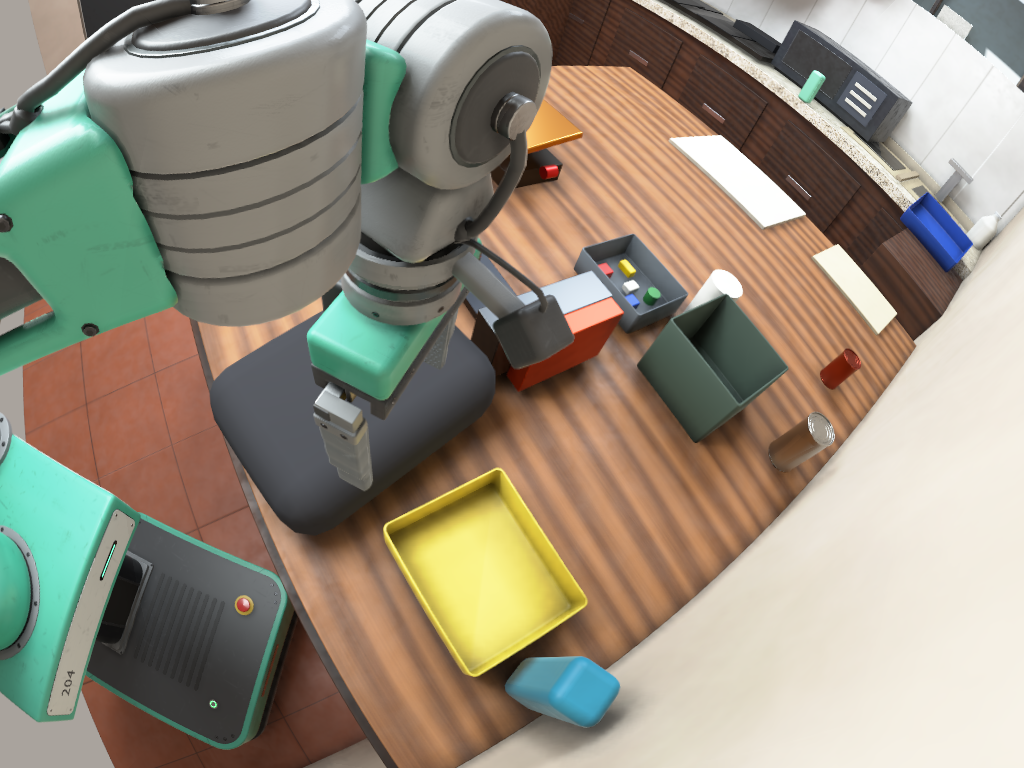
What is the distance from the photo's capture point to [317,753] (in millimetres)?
1014

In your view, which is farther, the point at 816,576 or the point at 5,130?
the point at 816,576

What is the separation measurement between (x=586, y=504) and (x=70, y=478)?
27.69 inches

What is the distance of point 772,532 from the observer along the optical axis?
718mm

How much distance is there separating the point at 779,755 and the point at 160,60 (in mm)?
370

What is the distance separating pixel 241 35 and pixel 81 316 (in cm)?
8.8

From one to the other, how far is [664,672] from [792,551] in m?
0.23

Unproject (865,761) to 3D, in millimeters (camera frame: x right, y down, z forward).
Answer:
(161, 172, 141)

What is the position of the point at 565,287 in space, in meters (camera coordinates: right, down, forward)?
(0.084, -0.151, 0.771)

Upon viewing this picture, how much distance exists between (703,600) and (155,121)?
75.2 centimetres

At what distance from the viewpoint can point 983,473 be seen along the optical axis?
28.3 centimetres

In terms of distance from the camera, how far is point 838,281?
1226 mm

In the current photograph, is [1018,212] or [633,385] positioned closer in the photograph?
[633,385]

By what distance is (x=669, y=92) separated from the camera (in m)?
2.44

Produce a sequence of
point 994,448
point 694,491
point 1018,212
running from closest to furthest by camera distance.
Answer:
1. point 994,448
2. point 694,491
3. point 1018,212

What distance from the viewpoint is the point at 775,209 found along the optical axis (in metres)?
1.33

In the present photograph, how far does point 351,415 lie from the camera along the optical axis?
25.0cm

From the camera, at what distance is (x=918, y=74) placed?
5.247ft

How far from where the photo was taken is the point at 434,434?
63.0cm

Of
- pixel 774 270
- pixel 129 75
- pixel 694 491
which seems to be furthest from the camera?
pixel 774 270

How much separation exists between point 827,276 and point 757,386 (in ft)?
2.21

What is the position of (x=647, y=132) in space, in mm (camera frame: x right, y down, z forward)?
(427, -792, 1405)
